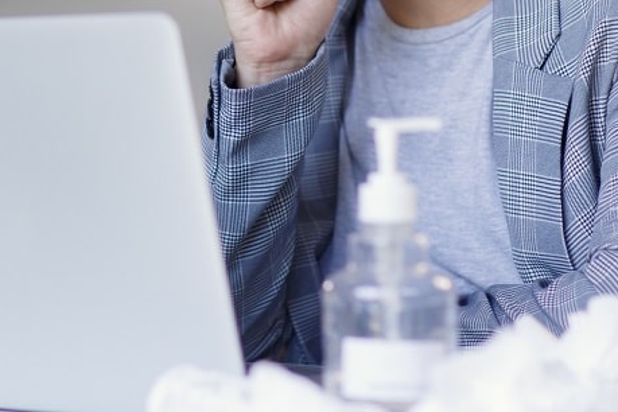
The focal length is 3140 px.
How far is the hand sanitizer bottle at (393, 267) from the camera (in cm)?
229.8
